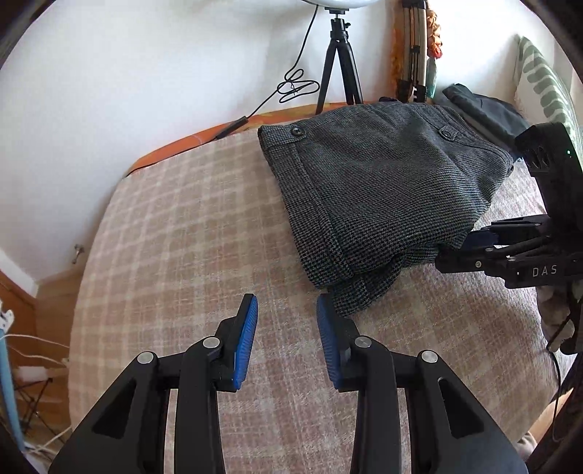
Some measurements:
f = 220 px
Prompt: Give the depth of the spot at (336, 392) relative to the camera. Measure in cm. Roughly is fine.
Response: 13 centimetres

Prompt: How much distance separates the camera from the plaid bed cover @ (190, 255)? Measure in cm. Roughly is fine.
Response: 22 centimetres

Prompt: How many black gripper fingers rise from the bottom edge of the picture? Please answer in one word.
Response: Two

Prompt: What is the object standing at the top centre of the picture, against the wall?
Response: It is a black tripod.

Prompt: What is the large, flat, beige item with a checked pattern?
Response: A plaid bed cover.

